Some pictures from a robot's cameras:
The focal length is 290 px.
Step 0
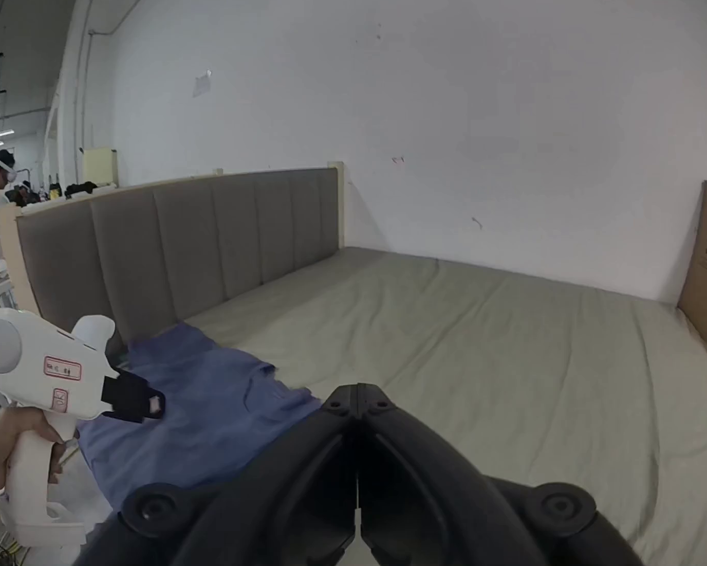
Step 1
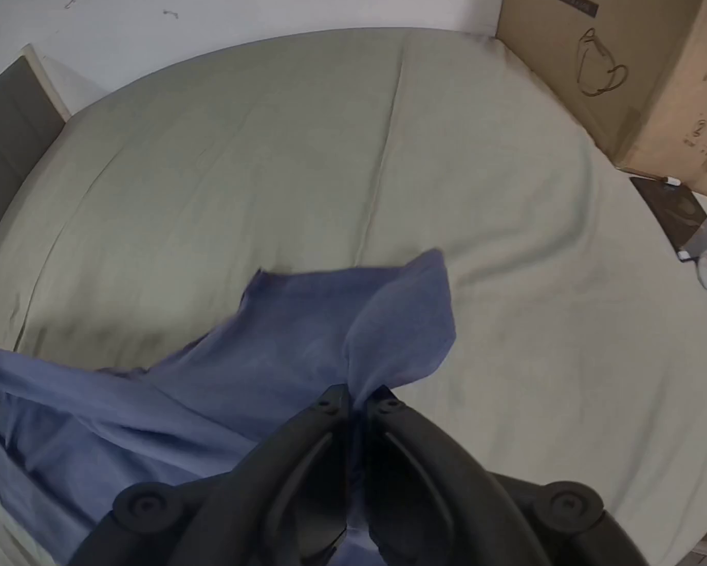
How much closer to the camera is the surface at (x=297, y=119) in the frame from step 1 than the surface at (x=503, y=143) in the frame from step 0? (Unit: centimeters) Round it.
49 cm
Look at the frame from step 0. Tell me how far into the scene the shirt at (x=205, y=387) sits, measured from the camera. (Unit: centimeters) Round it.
46 cm
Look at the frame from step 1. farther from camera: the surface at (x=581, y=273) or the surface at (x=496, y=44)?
the surface at (x=496, y=44)
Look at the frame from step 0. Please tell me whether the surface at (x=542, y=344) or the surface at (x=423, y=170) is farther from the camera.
the surface at (x=423, y=170)
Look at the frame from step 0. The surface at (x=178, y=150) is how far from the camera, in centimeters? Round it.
179 cm
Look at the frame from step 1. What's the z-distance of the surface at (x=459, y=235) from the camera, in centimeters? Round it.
26 cm
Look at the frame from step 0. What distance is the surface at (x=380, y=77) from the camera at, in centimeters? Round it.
98 cm
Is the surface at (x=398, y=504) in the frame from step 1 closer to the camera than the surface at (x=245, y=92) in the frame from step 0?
yes
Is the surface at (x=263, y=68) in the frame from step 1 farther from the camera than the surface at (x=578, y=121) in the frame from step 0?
no
